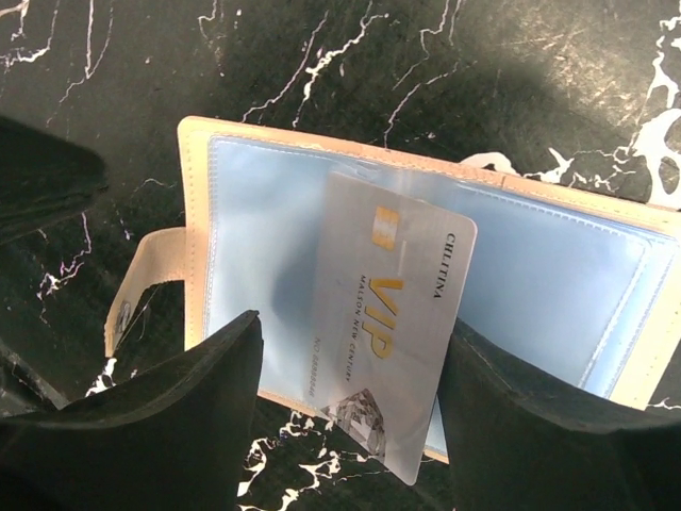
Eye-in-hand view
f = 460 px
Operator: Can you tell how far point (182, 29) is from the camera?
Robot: ~5.9 inches
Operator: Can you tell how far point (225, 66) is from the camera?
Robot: ~5.9 inches
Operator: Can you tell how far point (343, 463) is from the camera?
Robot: ~7.3 inches
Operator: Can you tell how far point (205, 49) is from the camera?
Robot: ~5.9 inches
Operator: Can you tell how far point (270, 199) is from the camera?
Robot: ~6.1 inches
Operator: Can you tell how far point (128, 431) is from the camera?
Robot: ~2.4 inches
